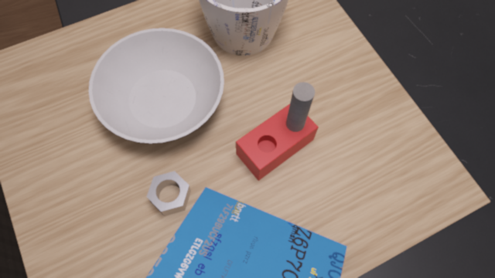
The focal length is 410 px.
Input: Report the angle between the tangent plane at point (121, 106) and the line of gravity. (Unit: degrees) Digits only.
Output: 51
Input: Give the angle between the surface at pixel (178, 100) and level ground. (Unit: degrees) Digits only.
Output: 0
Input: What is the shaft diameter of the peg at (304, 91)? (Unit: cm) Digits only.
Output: 1.7
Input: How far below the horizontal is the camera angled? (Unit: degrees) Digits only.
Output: 66
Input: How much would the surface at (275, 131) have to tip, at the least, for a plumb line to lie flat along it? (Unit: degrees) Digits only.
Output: 90
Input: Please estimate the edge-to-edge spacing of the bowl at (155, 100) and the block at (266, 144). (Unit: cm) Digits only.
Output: 3.2
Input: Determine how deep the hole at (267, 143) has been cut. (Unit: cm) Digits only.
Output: 1.2
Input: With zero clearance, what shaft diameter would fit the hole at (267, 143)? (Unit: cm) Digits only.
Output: 1.7
